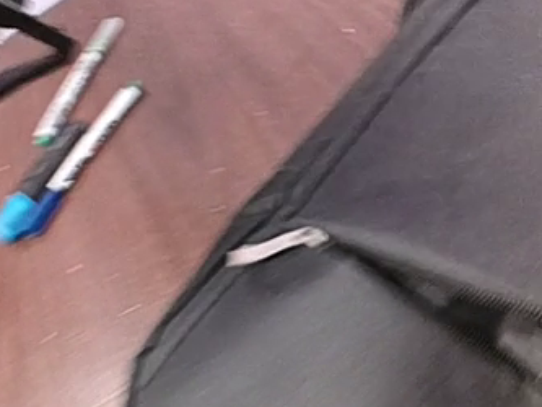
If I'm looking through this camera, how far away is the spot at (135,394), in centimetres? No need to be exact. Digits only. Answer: 21
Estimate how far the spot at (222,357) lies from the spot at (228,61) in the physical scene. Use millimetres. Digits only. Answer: 265
